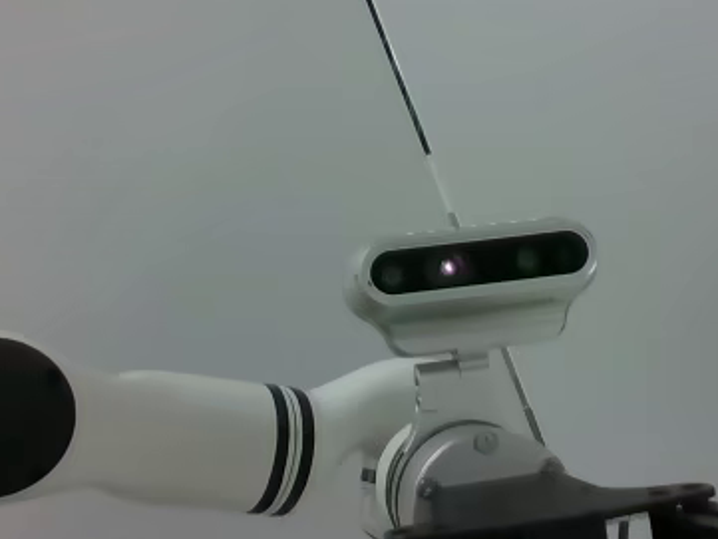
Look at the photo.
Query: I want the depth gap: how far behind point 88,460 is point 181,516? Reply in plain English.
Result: With point 88,460 set to zero depth, point 181,516 sits at 0.288 meters.
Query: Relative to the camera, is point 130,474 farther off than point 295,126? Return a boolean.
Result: false
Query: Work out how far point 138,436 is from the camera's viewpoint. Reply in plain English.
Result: The distance from the camera to point 138,436 is 0.482 meters.
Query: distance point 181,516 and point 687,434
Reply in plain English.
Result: The segment joining point 181,516 and point 687,434 has a length of 0.320 meters.
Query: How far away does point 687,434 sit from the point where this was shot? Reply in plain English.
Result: In camera coordinates, point 687,434 has a depth of 0.755 meters.
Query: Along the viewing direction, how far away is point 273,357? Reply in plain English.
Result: From where the picture was taken, point 273,357 is about 0.757 meters away.
